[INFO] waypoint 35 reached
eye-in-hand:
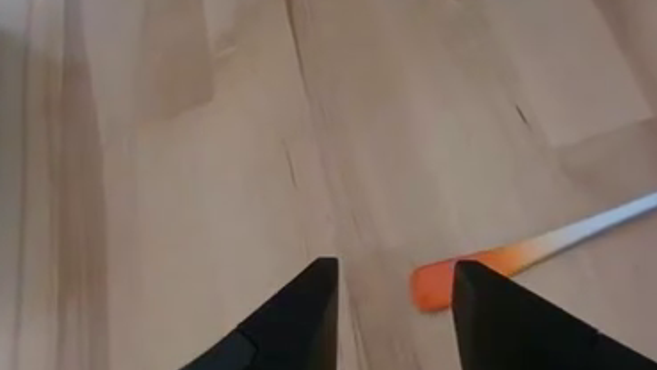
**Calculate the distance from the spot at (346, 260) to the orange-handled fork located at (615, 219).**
4.0 inches

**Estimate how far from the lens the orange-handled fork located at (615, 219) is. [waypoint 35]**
7.9 inches

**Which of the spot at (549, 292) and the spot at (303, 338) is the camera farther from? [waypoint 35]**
the spot at (549, 292)

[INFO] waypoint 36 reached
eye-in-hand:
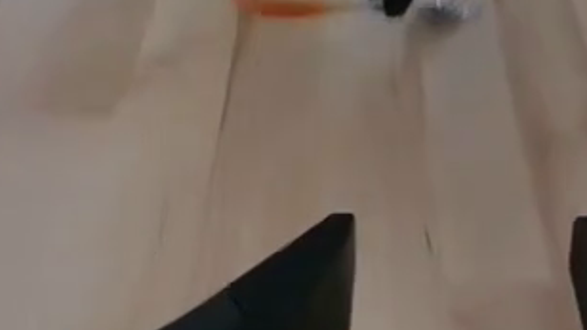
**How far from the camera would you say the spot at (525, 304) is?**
8.4 inches

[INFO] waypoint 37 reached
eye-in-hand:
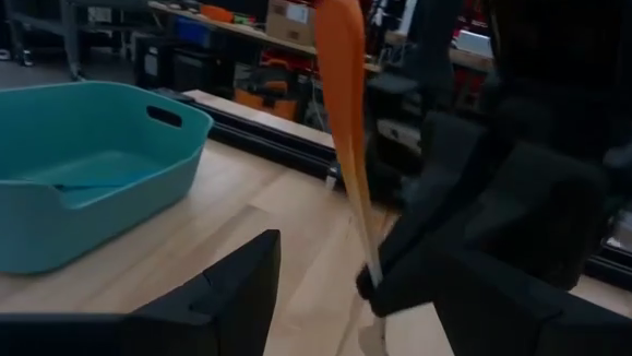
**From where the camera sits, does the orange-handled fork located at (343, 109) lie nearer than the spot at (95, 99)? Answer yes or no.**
yes

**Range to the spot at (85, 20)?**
128.6 inches

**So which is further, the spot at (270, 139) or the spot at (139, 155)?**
the spot at (270, 139)

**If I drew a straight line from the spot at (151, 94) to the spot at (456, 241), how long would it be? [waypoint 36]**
6.0 inches

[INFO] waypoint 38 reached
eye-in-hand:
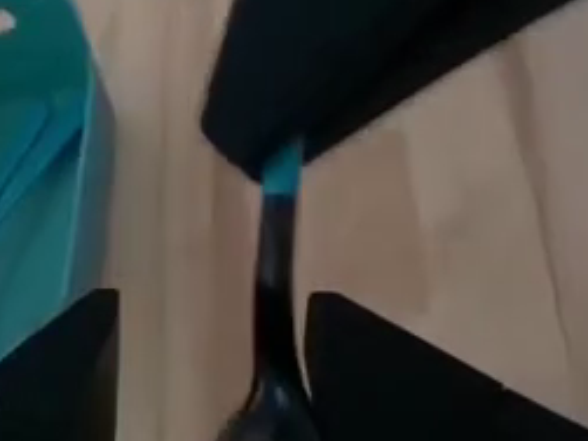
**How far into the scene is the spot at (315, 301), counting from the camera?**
4.2 inches

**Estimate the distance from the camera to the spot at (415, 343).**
3.6 inches

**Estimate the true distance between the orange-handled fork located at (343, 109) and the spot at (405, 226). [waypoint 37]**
2.6 inches

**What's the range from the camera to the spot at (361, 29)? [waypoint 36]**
12.5 inches

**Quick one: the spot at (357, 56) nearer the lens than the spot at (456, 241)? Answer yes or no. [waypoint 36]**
no

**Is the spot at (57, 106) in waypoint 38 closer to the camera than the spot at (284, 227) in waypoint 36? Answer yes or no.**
no

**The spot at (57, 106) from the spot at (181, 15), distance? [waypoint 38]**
3.4 inches

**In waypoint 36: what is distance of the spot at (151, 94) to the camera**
11.6 inches

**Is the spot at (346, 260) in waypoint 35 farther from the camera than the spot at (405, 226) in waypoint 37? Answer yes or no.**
yes

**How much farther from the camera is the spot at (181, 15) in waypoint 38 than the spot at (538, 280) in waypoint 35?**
8.4 inches

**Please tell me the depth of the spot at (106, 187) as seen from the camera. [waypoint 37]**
13.1 inches

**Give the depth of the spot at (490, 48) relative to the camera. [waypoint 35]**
9.9 inches

